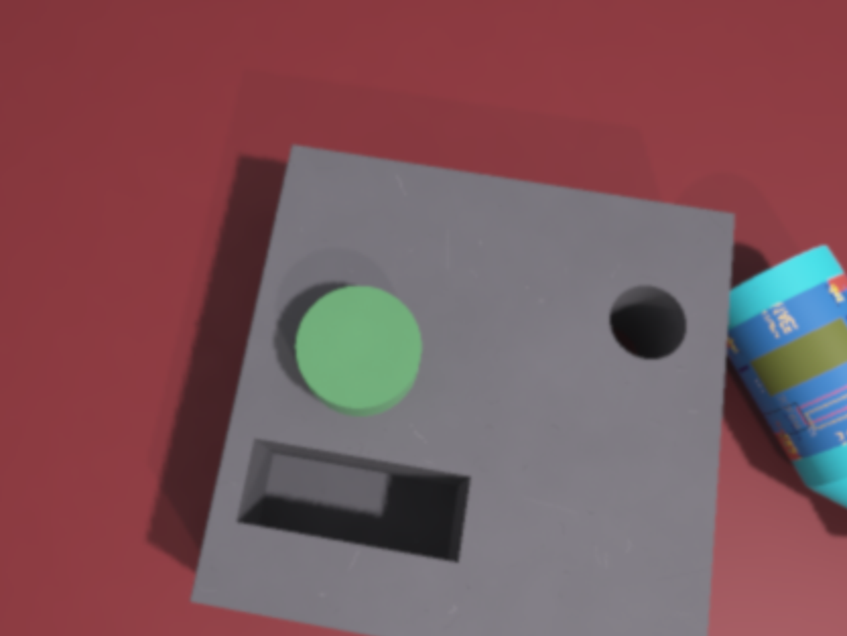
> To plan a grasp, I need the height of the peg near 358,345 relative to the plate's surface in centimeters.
2.2 centimeters
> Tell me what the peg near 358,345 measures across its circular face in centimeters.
5.0 centimeters
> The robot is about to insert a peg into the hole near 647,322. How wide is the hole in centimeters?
3.3 centimeters
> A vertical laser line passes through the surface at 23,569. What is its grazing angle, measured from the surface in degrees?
90°
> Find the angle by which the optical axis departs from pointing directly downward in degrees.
15°
